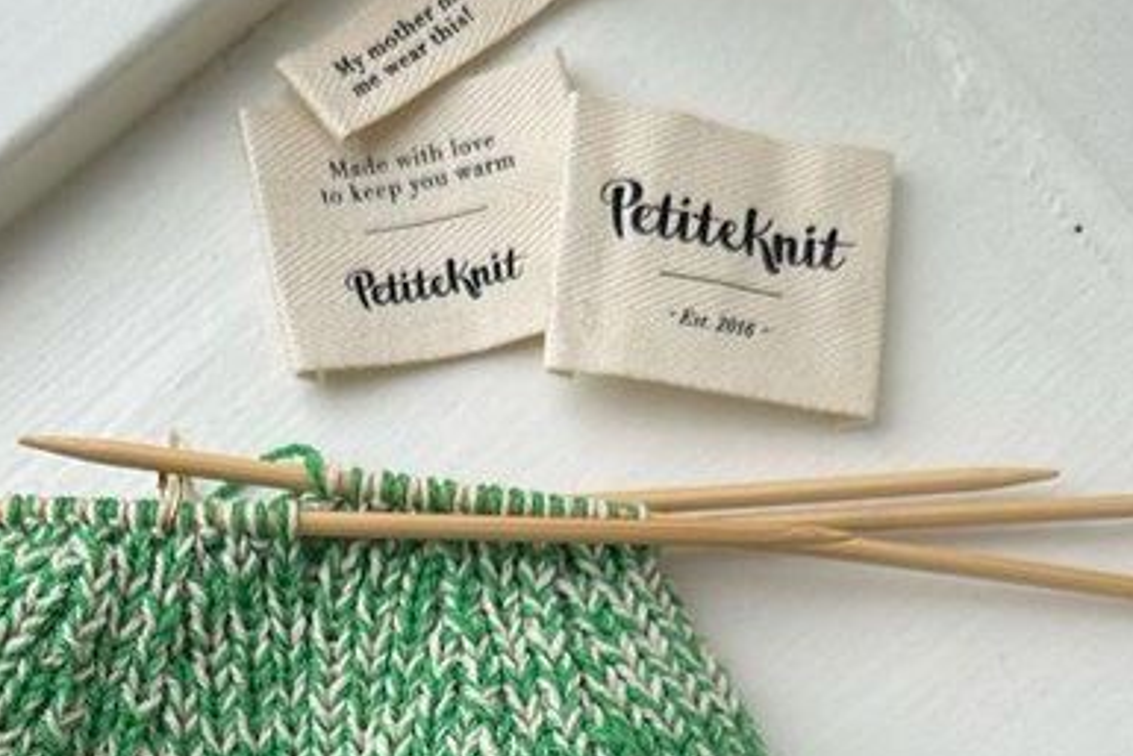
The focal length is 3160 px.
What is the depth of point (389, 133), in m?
0.49
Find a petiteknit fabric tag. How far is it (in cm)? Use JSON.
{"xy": [722, 260], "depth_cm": 49.4}
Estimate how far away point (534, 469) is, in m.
0.50
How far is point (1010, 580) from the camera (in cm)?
49.5
